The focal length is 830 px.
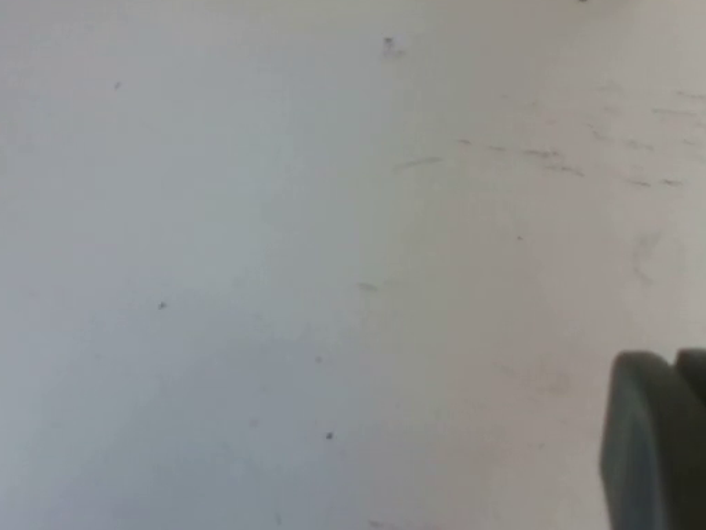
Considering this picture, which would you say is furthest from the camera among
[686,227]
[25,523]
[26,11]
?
[26,11]

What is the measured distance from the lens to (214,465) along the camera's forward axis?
0.410 m

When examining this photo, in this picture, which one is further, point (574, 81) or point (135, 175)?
point (135, 175)

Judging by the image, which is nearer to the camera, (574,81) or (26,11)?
(574,81)

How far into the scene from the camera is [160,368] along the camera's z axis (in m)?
0.445

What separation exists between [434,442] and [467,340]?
4.8cm

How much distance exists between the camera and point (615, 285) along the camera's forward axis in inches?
14.23

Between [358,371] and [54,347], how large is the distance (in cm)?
19.4

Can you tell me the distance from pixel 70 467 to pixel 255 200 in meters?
0.173

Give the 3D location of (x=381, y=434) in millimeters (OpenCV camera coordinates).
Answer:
(13, 77, 380)

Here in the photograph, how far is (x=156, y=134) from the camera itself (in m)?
0.512

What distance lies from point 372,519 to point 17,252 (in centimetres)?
29.4

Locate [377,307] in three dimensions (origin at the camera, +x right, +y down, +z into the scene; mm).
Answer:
(12, 21, 405)

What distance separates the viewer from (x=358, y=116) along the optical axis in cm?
45.2

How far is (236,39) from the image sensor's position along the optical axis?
51.3 centimetres

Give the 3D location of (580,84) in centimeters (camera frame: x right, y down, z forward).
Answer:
(11.0, -8.8, 40.4)

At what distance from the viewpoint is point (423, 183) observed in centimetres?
41.9

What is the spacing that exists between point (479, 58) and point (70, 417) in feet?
0.960

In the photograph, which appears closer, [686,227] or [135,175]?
[686,227]

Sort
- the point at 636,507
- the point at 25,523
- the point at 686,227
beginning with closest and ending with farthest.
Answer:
the point at 636,507
the point at 686,227
the point at 25,523

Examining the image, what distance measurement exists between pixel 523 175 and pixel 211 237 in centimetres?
17.6

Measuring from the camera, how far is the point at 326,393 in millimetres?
399

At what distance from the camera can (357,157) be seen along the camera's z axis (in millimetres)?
443
